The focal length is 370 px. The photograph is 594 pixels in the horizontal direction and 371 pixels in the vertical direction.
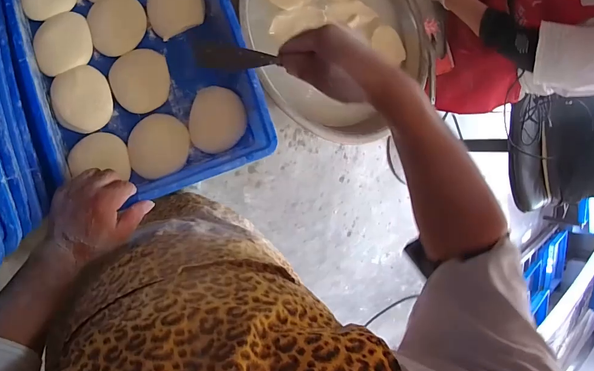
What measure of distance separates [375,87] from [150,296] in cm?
29.3

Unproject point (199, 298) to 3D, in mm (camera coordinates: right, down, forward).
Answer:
(-80, 100, 305)

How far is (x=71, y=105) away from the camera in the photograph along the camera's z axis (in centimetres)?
43.3

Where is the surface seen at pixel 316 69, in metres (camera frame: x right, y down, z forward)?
(0.024, -0.124, 0.393)

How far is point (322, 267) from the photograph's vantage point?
5.376 feet

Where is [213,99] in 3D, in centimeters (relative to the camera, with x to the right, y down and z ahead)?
(-12.2, -12.6, 52.8)

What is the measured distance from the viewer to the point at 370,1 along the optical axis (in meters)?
0.691

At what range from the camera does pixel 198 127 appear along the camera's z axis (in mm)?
526

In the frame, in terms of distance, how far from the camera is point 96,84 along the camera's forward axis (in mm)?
451

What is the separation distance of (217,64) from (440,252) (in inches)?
13.67

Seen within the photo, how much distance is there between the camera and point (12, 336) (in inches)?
10.76

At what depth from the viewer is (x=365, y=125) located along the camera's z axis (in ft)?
1.974

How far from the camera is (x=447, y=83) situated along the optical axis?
3.025ft

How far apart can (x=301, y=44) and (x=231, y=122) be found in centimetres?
19.5

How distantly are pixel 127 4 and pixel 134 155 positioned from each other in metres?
0.233

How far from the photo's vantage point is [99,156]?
18.22 inches
